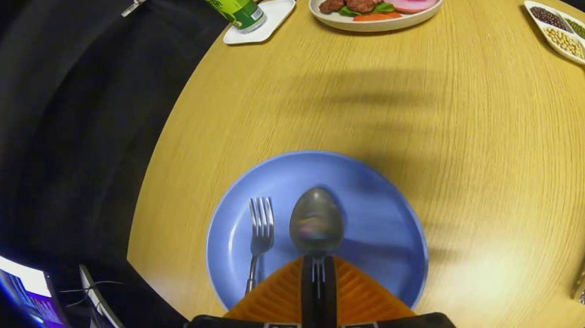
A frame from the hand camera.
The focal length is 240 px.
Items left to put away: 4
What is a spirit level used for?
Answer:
It is used to check whether a surface is perfectly horizontal or vertical.
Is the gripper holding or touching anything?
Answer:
It seems to be at the handle of a spoon, though its grip is hard to see clearly.
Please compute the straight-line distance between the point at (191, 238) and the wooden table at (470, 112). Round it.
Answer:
About 35 centimetres.
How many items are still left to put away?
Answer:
4 items
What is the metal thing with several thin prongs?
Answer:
It is a fork.
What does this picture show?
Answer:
A gripper is over a blue plate with a fork and a spoon on a wooden table, with dishes of food and a green can near the top edge.
